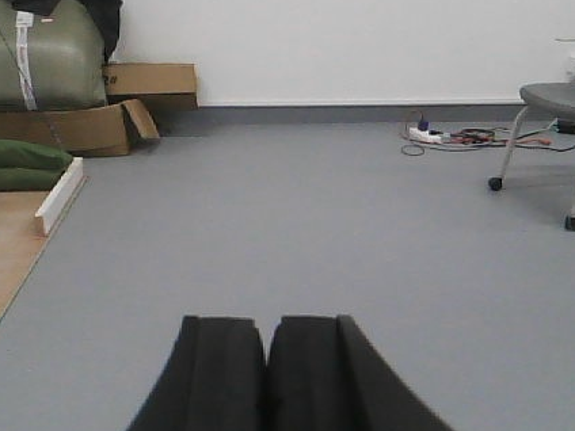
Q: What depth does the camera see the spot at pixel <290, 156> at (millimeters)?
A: It's about 3172 mm away.
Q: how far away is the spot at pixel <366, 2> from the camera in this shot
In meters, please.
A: It's about 3.488 m away.
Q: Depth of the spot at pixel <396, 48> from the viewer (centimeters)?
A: 359.7 cm or so.
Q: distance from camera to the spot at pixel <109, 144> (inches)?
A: It's roughly 122.6 in from the lens.
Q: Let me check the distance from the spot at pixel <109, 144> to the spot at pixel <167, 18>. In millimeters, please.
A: 810 mm or so.
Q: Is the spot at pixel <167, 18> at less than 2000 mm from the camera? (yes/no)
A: no
